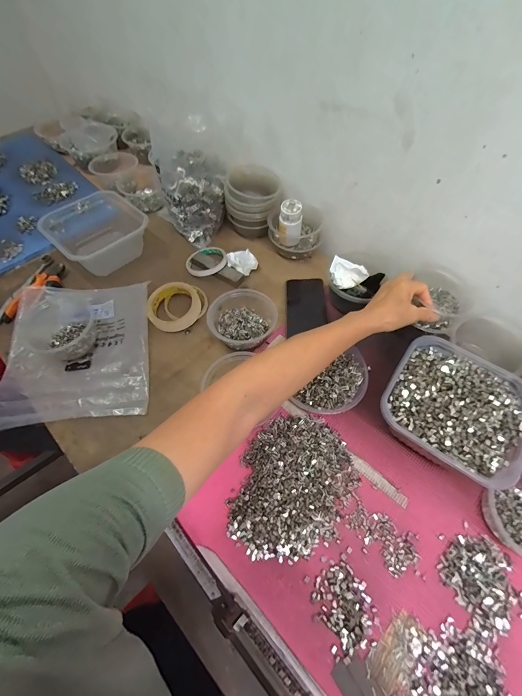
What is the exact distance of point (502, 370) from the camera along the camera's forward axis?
1.449 ft

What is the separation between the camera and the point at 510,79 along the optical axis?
0.34 meters

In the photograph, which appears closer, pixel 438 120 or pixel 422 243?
pixel 438 120

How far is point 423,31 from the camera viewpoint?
36.7 cm

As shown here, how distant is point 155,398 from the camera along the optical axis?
0.50 metres

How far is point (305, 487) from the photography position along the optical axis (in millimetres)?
411

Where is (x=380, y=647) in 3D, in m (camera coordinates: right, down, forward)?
(0.131, 0.331, 0.335)

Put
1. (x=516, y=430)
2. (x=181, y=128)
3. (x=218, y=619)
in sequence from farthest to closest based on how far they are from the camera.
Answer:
(x=181, y=128) > (x=516, y=430) > (x=218, y=619)

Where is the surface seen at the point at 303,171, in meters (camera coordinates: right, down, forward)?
(0.082, -0.340, 0.583)

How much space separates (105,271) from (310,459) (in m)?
0.53

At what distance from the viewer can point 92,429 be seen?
1.527 feet

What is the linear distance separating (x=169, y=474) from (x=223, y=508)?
199mm

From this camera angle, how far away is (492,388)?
411mm

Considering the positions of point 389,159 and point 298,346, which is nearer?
point 298,346

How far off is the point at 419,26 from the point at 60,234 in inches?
26.29

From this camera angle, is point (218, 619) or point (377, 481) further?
point (377, 481)

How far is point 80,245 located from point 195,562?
629mm

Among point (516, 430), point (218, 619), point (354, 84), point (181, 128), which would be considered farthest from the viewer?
point (181, 128)

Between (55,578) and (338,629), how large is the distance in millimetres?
327

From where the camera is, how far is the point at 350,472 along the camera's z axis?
1.405 ft

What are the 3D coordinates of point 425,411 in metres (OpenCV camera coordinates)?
(0.215, 0.083, 0.397)

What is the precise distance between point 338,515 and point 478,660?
18.9 cm

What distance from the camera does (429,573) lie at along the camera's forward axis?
0.37m
